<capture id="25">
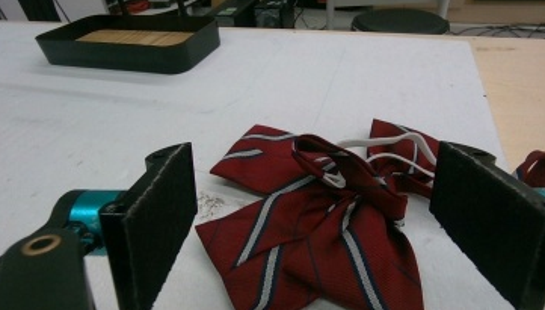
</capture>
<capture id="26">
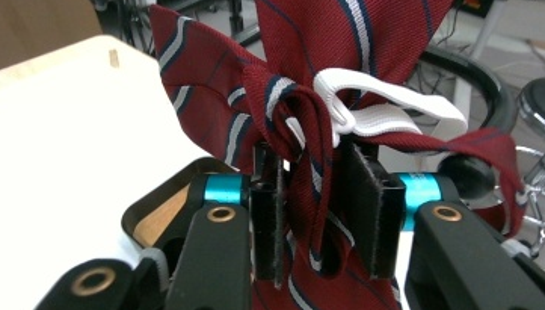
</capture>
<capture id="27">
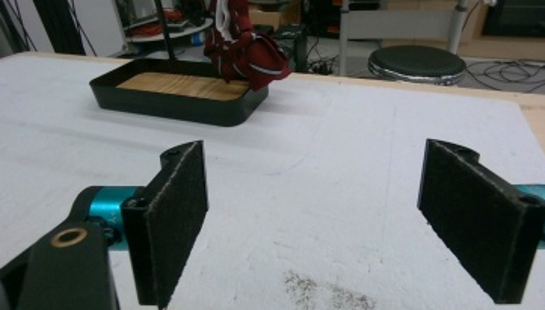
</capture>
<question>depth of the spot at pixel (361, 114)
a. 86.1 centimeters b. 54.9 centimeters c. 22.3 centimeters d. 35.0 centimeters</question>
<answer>d. 35.0 centimeters</answer>
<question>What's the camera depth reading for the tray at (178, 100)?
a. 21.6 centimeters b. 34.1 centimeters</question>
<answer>b. 34.1 centimeters</answer>
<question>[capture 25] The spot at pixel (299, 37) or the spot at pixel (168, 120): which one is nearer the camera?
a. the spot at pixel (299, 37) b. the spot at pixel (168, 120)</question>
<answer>b. the spot at pixel (168, 120)</answer>
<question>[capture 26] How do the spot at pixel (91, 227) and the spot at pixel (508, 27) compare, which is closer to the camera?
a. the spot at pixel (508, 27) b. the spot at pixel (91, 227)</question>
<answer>b. the spot at pixel (91, 227)</answer>
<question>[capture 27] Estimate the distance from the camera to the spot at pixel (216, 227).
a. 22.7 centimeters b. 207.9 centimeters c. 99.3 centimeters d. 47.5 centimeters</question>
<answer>a. 22.7 centimeters</answer>
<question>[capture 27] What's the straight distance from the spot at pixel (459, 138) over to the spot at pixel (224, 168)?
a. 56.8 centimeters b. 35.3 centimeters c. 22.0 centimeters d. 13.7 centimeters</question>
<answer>c. 22.0 centimeters</answer>
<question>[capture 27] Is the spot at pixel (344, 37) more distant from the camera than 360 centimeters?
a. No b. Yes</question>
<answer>a. No</answer>
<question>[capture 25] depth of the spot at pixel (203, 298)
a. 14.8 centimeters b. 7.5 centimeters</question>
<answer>a. 14.8 centimeters</answer>
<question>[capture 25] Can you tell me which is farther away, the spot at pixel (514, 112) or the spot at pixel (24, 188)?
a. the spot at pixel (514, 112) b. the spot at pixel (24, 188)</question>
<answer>a. the spot at pixel (514, 112)</answer>
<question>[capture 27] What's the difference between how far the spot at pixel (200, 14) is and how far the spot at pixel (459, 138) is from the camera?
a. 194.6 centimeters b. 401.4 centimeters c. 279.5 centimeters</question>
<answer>c. 279.5 centimeters</answer>
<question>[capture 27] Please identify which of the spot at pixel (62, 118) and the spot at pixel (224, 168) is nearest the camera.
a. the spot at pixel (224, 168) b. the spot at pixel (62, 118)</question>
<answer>a. the spot at pixel (224, 168)</answer>
